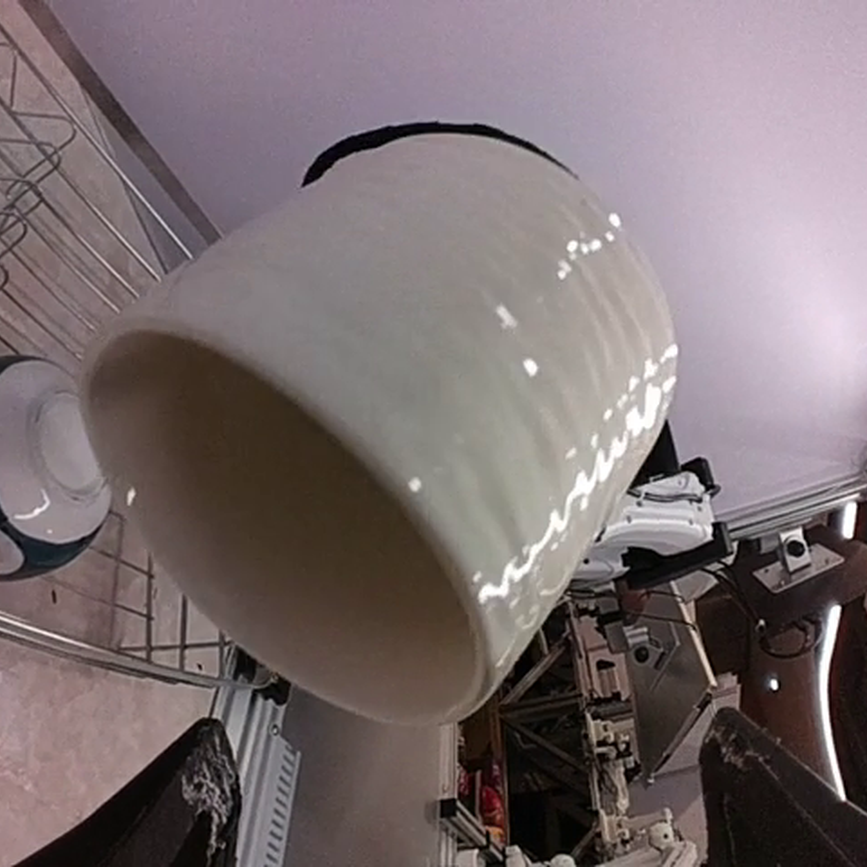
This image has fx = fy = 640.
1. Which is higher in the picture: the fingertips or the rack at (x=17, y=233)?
The rack at (x=17, y=233) is higher in the picture.
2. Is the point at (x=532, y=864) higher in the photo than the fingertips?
No.
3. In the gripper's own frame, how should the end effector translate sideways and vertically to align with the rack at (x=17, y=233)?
It's 0.30 m left and 0.06 m up in the gripper's frame.
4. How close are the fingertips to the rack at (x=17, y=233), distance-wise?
I estimate 0.44 m.
